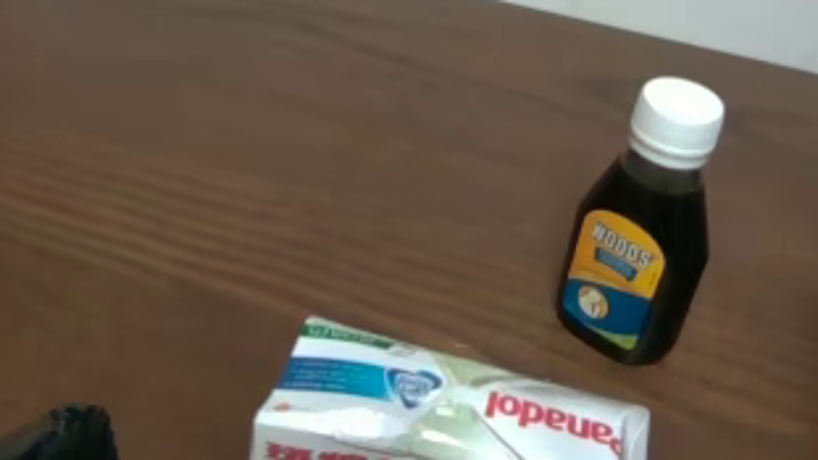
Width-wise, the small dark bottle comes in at 1.8 inches.
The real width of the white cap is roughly 1.2 inches.
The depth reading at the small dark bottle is 12.4 inches.
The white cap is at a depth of 11.4 inches.
